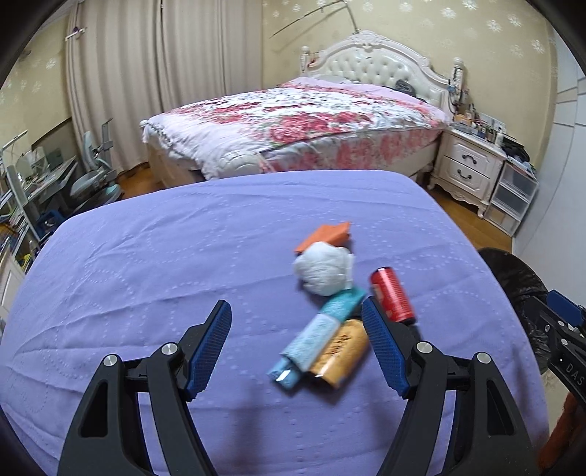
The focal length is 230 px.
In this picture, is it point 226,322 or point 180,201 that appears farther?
point 180,201

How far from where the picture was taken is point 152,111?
5.824 ft

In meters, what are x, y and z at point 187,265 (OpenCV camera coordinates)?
(-0.112, 0.020, 0.211)

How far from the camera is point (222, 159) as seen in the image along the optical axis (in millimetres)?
410

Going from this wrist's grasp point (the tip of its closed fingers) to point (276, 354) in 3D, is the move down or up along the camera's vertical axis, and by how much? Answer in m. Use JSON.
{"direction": "down", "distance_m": 0.044}

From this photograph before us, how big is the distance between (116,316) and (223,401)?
138 millimetres

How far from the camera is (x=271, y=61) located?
92.01 inches

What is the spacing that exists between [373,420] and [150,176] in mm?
2580

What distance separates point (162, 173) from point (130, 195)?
1.939 feet

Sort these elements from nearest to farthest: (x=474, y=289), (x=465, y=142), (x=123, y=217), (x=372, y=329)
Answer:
(x=372, y=329), (x=474, y=289), (x=123, y=217), (x=465, y=142)

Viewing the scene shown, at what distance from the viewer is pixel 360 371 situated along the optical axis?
13.6 centimetres

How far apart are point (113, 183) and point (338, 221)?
229.1 centimetres

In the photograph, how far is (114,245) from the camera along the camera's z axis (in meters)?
0.237

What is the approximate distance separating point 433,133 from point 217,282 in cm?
155.0

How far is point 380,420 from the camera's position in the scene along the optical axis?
10.8 cm

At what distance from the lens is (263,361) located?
0.145 metres

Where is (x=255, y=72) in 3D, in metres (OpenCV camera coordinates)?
(-0.549, -2.338, 2.328)

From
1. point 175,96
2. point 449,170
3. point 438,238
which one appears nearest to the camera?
point 438,238

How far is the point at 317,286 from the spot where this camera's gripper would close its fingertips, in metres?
0.042

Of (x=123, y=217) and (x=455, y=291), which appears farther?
(x=123, y=217)

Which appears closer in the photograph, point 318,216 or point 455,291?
point 455,291

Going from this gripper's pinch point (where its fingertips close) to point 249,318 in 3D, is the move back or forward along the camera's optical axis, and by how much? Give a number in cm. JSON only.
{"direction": "forward", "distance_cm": 4.0}

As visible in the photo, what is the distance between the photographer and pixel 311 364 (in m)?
0.122

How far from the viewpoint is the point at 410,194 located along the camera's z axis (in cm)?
30.5

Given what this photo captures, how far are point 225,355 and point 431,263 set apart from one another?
213 mm

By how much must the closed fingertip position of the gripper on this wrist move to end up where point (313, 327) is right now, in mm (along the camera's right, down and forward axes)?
(12, 20, 13)

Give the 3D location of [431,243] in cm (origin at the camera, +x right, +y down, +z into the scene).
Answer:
(15.6, -0.3, 22.5)
